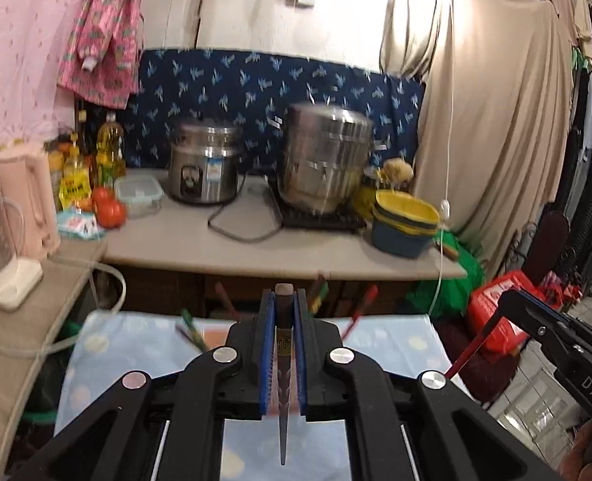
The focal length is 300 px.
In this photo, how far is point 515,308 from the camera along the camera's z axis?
14.3 centimetres

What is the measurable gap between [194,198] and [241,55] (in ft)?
1.850

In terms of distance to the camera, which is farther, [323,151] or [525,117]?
[525,117]

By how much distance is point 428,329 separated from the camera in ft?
2.109

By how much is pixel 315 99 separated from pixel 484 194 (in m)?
0.886

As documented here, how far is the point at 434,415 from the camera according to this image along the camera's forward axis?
0.181 ft

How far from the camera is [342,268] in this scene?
76.8cm

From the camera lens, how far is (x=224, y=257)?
71.0 centimetres

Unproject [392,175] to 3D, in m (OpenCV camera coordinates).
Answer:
(0.350, -0.229, 1.009)

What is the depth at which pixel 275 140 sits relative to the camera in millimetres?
1150

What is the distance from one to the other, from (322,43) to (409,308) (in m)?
1.130

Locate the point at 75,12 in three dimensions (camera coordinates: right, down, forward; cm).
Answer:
(-74.8, -76.0, 56.1)

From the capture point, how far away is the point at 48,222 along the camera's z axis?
0.446 m

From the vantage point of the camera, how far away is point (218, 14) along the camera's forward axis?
0.912 meters

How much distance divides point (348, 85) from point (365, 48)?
25.6cm

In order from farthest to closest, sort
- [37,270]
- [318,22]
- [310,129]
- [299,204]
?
[318,22] > [299,204] > [310,129] > [37,270]

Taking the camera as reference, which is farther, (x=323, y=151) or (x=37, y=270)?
(x=323, y=151)

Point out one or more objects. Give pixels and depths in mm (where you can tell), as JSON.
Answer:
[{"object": "rice cooker", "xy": [206, 168], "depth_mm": 849}, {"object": "big steel pot", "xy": [324, 158], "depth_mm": 813}, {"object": "blue dotted cloth", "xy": [394, 336], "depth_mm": 603}, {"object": "dark brown chopstick", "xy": [284, 370]}, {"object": "pink kettle", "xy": [28, 197], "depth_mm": 409}, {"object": "longer grey desk", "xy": [235, 254], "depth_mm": 733}]
